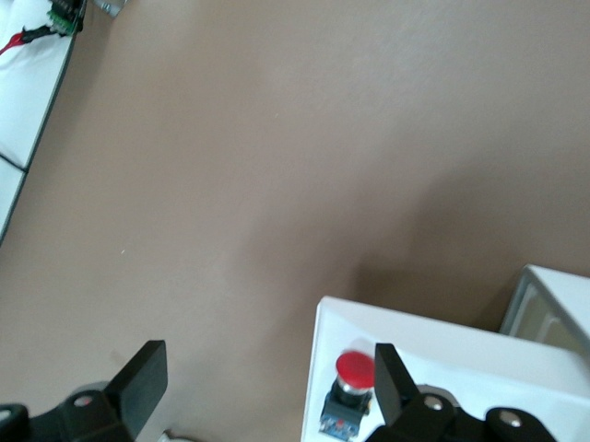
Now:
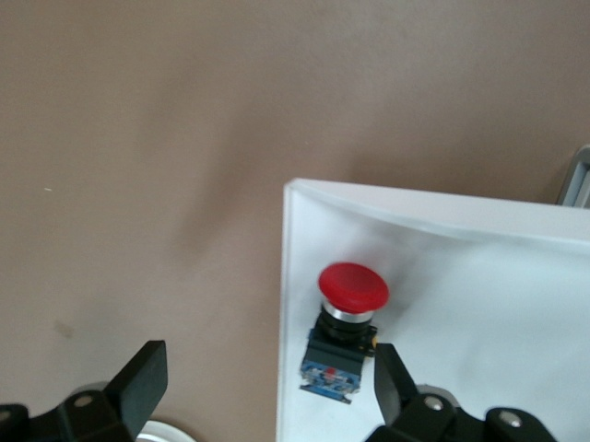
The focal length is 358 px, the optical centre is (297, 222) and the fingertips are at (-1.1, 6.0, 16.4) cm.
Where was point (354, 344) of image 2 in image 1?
[356, 406]
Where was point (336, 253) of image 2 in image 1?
[347, 344]
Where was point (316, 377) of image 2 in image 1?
[330, 425]
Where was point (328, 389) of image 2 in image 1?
[338, 433]
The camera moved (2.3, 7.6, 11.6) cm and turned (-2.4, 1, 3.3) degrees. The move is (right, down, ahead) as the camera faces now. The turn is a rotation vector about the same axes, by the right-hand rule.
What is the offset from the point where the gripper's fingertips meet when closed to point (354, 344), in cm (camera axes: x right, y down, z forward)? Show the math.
In image 1: (356, 406)
Lens distortion: small
Corrected for the turn = (356, 406) rotated by (2.4, -1, -3.3) degrees = (358, 384)
Shift in y = 384 - 344 = 40 px
Pixels from centre = 384 - 222 = 162 px
Depth = (focal length * move down - pixels from centre * move ahead) / shift = (358 * 7.6 - 162 * 11.6) / 40 = (2720.8 - 1879.2) / 40 = 841.6 / 40 = 21.0 cm
Right of the camera = (x - centre x) * depth / focal length = (354 - 297) * 21.0 / 358 = 3.3 cm
Down from the camera = (y - centre y) * depth / focal length = (344 - 222) * 21.0 / 358 = 7.2 cm
Offset = (right, down, depth) - fingertips = (3.3, 7.2, 21.0) - (-1.1, 6.0, 16.4) = (4.4, 1.2, 4.6) cm
Between the fingers? no
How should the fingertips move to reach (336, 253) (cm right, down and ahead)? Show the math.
In image 1: (347, 344)
Lens distortion: small
Corrected for the turn = (347, 344) rotated by (2.4, -1, -3.3) degrees = (346, 324)
Shift in y = 324 - 253 = 71 px
Pixels from centre = 324 - 222 = 102 px
Depth = (focal length * move down - pixels from centre * move ahead) / shift = (358 * 7.6 - 102 * 11.6) / 71 = (2720.8 - 1183.2) / 71 = 1537.6 / 71 = 21.7 cm
Right of the camera = (x - centre x) * depth / focal length = (336 - 297) * 21.7 / 358 = 2.4 cm
Down from the camera = (y - centre y) * depth / focal length = (253 - 222) * 21.7 / 358 = 1.9 cm
Offset = (right, down, depth) - fingertips = (2.4, 1.9, 21.7) - (-1.1, 6.0, 16.4) = (3.5, -4.1, 5.3) cm
Between the fingers? no
